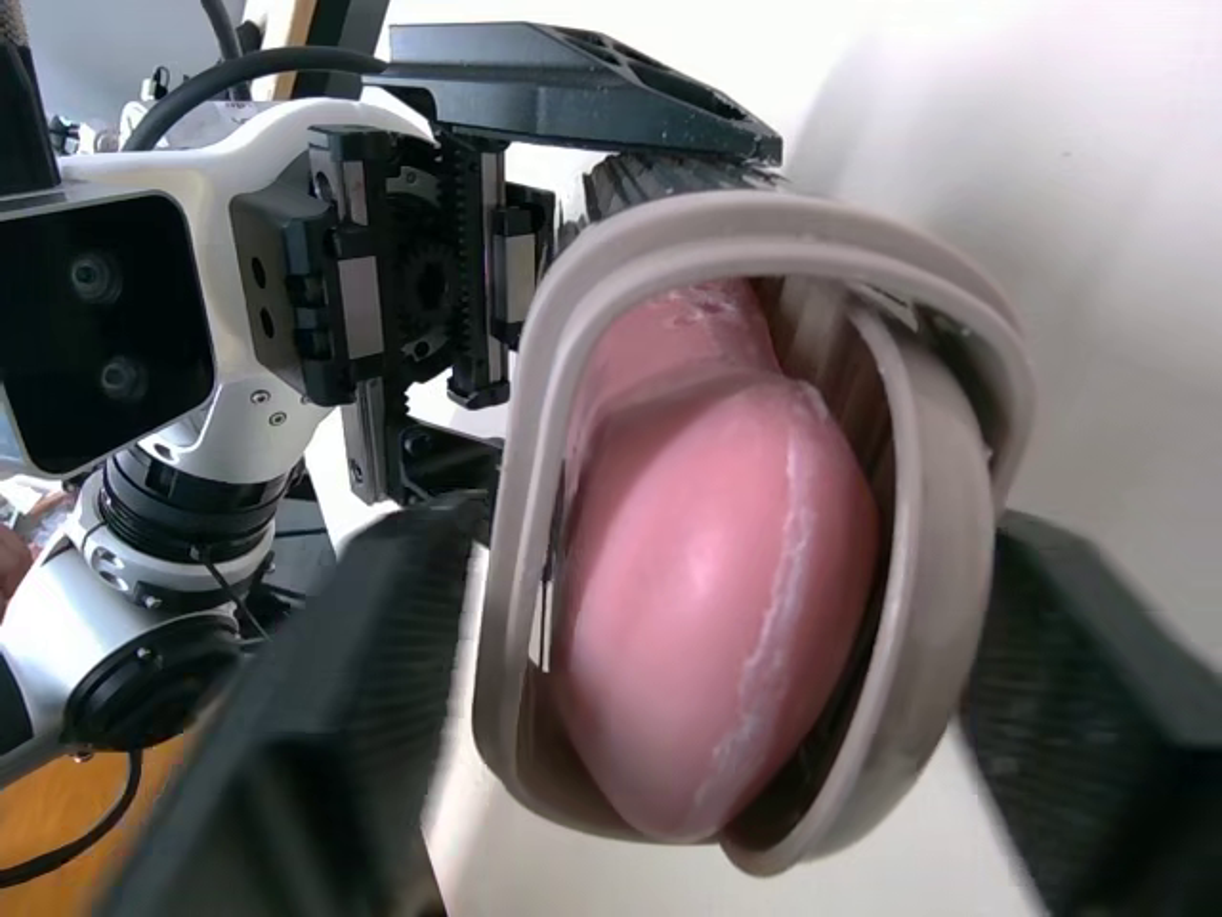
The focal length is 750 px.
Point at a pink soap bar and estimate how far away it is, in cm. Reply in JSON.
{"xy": [722, 516], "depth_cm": 6.0}
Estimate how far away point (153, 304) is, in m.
0.13
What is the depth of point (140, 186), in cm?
13.9
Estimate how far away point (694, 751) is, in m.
0.06
